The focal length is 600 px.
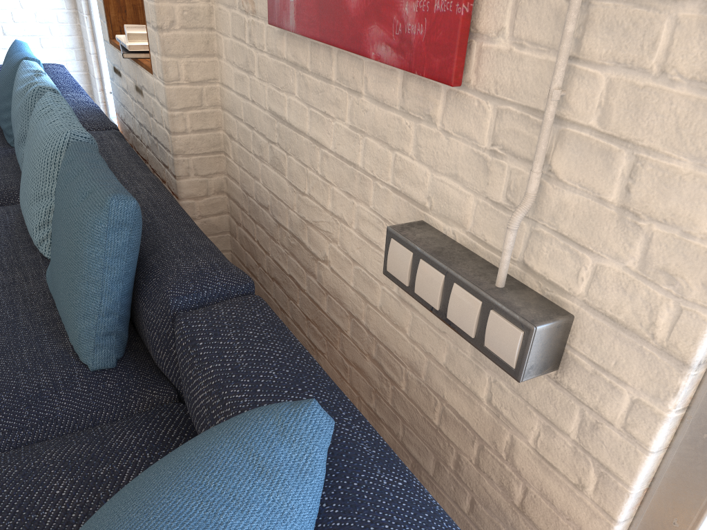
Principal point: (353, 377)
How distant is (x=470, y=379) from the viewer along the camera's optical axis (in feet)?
3.80

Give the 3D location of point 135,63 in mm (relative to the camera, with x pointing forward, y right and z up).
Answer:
(2148, -777, 1118)

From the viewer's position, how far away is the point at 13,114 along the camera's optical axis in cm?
246

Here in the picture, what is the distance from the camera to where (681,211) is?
2.32ft

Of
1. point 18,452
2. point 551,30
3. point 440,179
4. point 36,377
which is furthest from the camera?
point 36,377

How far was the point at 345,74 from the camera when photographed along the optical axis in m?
1.27

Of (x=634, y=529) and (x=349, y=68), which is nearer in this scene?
(x=634, y=529)

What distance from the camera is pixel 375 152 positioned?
4.09 ft

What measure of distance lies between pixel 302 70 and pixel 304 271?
52 cm

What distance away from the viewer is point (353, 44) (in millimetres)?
1160

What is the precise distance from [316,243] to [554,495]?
92cm

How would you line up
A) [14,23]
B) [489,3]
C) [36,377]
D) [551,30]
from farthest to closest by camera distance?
[14,23]
[36,377]
[489,3]
[551,30]

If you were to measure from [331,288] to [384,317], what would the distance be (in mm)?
263

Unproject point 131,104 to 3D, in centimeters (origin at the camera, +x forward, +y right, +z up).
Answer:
(237, -88, 108)

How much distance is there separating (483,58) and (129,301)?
95 centimetres

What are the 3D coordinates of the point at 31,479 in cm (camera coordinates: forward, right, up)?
(115, -62, -20)

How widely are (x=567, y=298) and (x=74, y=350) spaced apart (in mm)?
1175

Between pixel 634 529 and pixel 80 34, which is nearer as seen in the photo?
pixel 634 529

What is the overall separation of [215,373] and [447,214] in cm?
52

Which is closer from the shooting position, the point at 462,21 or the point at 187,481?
the point at 187,481

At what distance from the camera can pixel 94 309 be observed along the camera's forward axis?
138 centimetres

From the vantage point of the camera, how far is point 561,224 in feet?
2.85

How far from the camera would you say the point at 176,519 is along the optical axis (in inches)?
29.6
